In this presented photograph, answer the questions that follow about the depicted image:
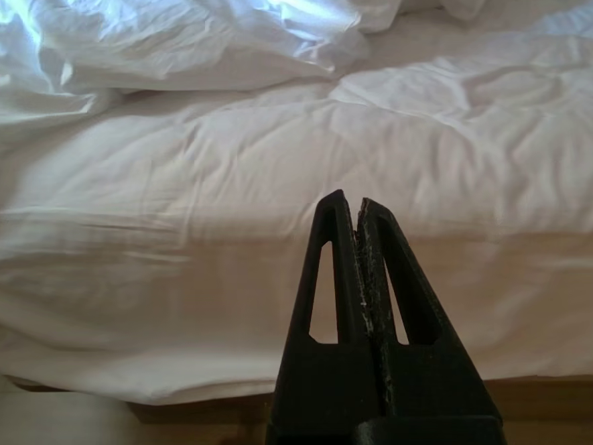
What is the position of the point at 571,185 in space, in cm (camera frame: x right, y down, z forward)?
(26.1, -3.5, 39.4)

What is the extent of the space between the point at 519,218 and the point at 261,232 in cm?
24.1

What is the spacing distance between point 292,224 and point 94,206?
0.194 metres

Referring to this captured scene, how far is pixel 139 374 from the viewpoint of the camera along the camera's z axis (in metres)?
0.533

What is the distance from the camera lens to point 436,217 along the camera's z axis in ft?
1.299

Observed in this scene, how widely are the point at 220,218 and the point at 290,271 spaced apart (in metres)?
0.085

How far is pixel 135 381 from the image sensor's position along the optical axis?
53.3 centimetres

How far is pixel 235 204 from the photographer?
1.373 feet

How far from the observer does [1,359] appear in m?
0.550

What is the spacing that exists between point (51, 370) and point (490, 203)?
0.540 meters

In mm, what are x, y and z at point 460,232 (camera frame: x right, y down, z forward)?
(153, 9, 395)

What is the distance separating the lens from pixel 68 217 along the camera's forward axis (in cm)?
43.6

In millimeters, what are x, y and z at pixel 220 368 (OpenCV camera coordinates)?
(-90, 173, 518)

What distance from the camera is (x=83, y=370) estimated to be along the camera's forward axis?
0.543 meters

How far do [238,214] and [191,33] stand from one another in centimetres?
24.1

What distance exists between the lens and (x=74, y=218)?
17.09 inches

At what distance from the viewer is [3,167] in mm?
465

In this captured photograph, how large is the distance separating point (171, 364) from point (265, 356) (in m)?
0.115
